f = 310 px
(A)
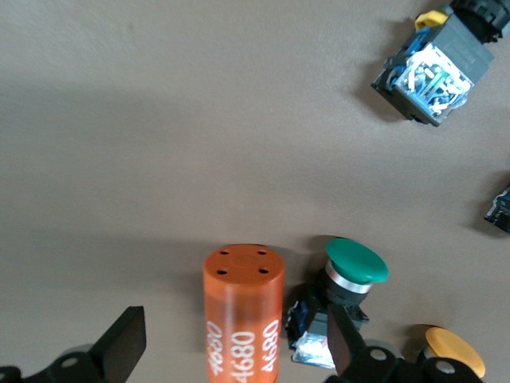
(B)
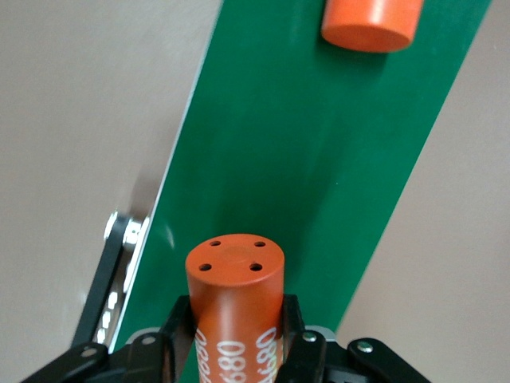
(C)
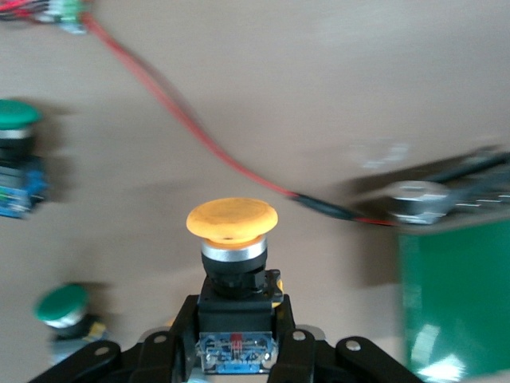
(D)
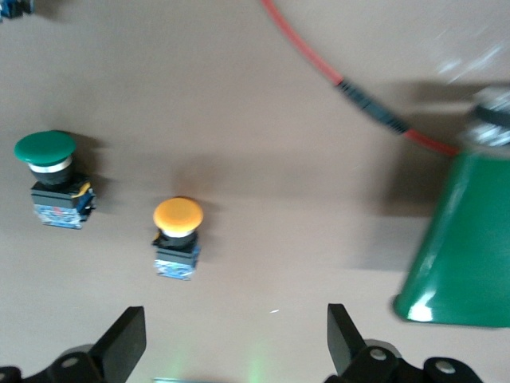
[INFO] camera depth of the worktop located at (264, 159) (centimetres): 25
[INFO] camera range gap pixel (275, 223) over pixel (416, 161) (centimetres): 5
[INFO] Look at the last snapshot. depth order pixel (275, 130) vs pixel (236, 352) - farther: pixel (236, 352)
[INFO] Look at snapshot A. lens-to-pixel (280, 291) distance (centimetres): 17
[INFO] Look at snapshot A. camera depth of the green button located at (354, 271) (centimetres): 17
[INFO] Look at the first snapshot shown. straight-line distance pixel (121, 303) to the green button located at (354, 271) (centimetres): 15
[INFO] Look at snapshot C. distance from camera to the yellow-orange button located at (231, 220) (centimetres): 13
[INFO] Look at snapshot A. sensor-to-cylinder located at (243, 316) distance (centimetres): 16
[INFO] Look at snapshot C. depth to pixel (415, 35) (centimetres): 22
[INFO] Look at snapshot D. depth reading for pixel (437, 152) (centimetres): 23
